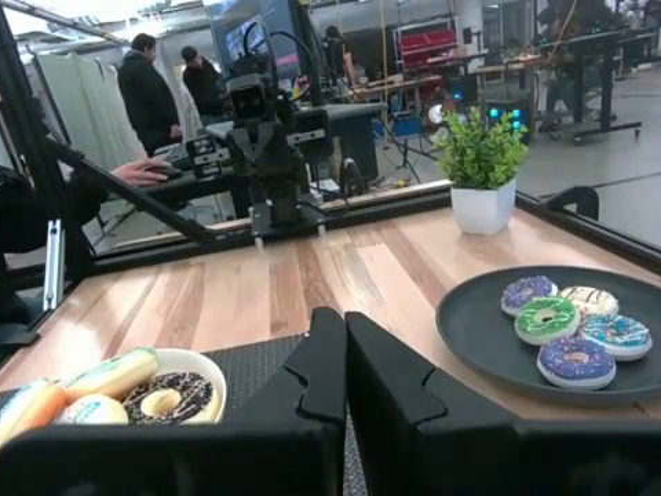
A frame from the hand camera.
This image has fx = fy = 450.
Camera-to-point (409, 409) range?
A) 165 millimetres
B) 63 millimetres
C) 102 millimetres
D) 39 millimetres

B) 63 millimetres

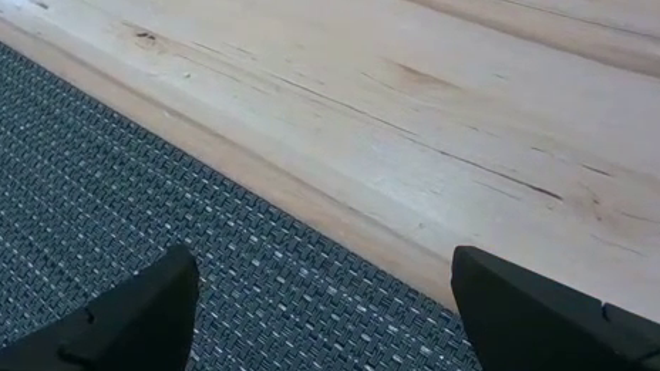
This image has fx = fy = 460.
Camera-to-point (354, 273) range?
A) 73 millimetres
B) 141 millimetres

B) 141 millimetres

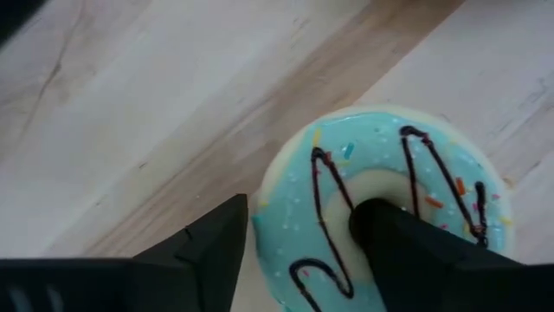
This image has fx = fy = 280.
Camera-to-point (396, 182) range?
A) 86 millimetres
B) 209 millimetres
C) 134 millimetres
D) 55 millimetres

A) 86 millimetres

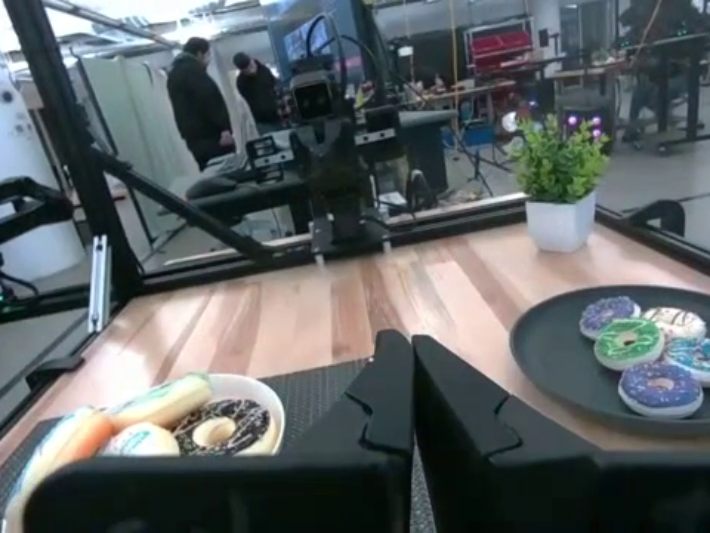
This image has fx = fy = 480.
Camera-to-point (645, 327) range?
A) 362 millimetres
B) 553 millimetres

A) 362 millimetres

